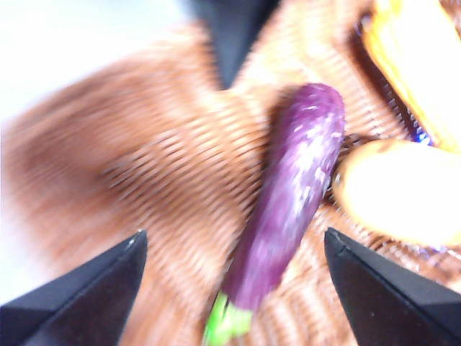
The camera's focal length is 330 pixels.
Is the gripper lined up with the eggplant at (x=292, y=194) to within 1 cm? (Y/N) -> N.
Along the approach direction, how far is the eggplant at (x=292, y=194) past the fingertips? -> I'd say 4.9 cm.
